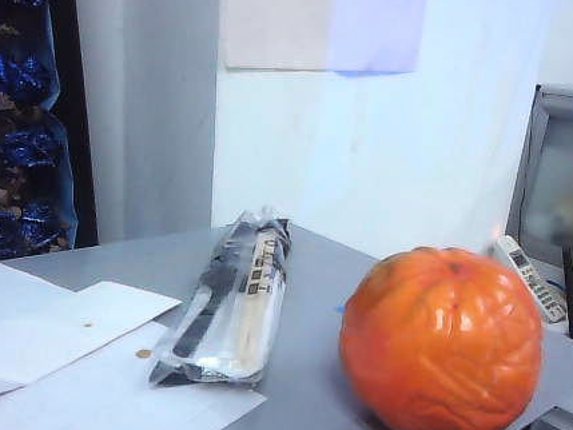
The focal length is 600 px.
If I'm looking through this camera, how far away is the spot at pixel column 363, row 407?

about 25.2 cm

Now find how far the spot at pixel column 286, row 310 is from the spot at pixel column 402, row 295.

about 13.2 cm

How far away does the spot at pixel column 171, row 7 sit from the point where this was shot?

about 62.2 cm

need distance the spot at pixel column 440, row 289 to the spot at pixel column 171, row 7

about 50.3 cm

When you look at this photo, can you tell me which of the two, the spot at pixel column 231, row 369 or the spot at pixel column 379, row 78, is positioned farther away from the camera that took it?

the spot at pixel column 379, row 78

